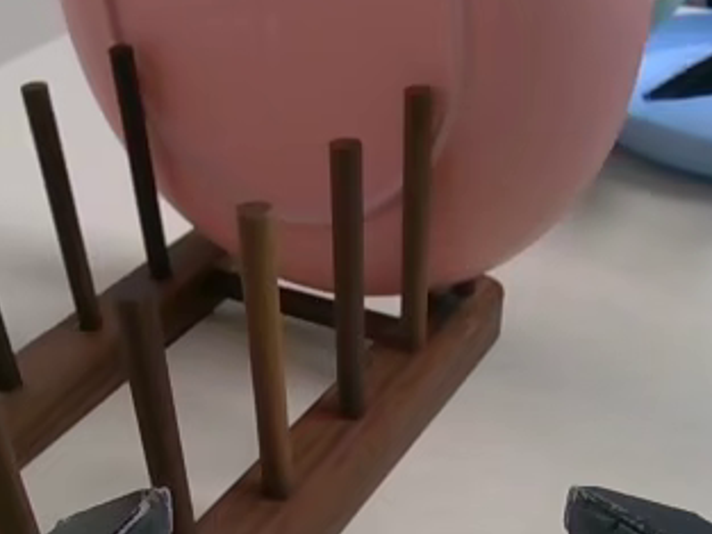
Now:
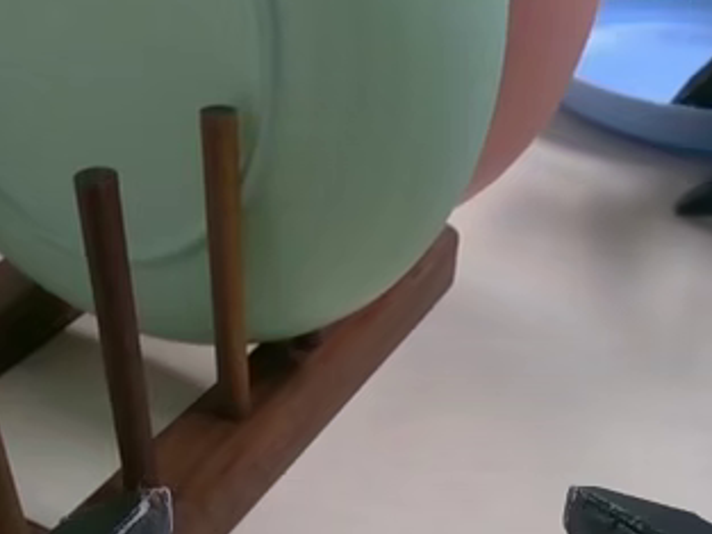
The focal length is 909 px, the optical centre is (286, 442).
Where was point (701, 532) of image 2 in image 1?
on the gripper
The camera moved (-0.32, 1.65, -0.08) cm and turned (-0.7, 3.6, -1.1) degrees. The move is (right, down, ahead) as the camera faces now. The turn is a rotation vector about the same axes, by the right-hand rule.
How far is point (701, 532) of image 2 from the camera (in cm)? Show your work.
Match in image 1: it moves with the camera, so can't triangulate
Estimated depth ≈ 8.2 cm
